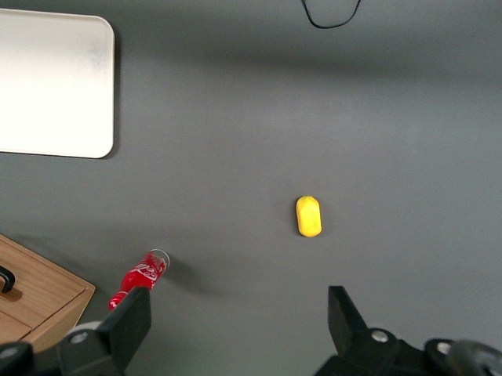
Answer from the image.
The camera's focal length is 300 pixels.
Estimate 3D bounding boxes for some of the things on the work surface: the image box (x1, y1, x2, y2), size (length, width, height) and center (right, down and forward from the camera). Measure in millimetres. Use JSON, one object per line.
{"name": "yellow block", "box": [296, 196, 322, 237], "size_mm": [76, 44, 50], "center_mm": [111, 54, 599]}

